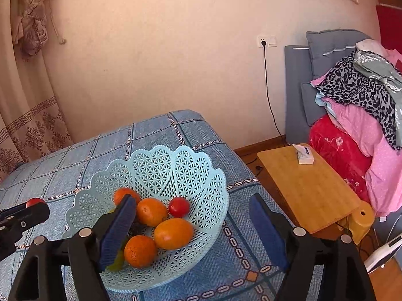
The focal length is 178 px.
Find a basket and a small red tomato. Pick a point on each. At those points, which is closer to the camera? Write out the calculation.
Basket: pixel (164, 163), depth ≈ 27.4 cm
Small red tomato: pixel (179, 206), depth ≈ 20.7 cm
Comparison: 20.7 < 27.4
Answer: small red tomato
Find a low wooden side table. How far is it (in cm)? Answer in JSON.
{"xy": [308, 186], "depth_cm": 71.5}
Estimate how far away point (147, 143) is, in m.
0.39
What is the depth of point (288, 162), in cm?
89.2
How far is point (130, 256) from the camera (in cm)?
14.9
